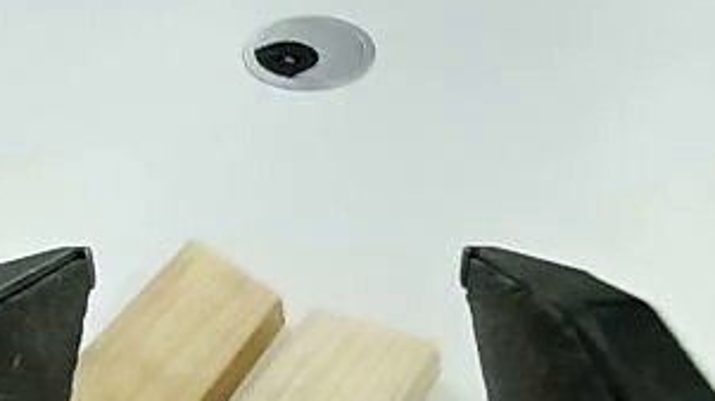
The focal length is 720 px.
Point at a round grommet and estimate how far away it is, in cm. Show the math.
Pixel: (312, 51)
Endpoints: (245, 53), (374, 53)
Size in pixels = 374 − 245 = 129 px
Actual size ≈ 5.7 cm
Depth = focal length × actual size ÷ size in pixels = 720 × 5.7 ÷ 129 = 31.8 cm
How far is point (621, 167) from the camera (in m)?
0.262
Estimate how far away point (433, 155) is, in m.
0.272
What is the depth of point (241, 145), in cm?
28.1
